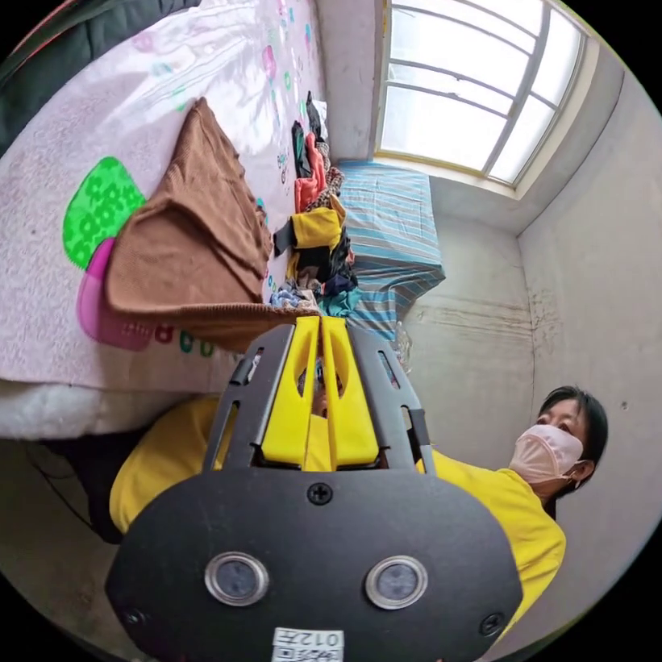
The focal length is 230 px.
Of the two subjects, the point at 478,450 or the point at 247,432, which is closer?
the point at 247,432

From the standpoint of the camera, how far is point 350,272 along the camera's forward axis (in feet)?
4.662

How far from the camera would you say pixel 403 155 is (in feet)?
5.788

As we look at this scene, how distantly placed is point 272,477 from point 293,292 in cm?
94.5

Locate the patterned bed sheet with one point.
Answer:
(19, 268)

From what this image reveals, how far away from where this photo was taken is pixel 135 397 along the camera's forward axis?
22.6 centimetres

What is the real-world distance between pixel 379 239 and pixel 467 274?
1198mm

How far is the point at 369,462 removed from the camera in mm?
63

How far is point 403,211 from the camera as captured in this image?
155.3 cm

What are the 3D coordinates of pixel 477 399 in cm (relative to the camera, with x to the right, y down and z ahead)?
(133.1, 61.9, 178.3)

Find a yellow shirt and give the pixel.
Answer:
[519,510]

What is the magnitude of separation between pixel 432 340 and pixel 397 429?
2.030m

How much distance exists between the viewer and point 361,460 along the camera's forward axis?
0.208ft

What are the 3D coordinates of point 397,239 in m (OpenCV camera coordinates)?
(0.472, -0.624, 1.473)

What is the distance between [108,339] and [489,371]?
2422 mm

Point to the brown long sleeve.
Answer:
(189,243)

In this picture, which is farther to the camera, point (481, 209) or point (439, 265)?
point (481, 209)

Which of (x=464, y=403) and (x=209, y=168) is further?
(x=464, y=403)

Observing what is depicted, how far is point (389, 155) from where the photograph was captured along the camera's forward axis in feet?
5.841

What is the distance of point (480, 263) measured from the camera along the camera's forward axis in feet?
6.813
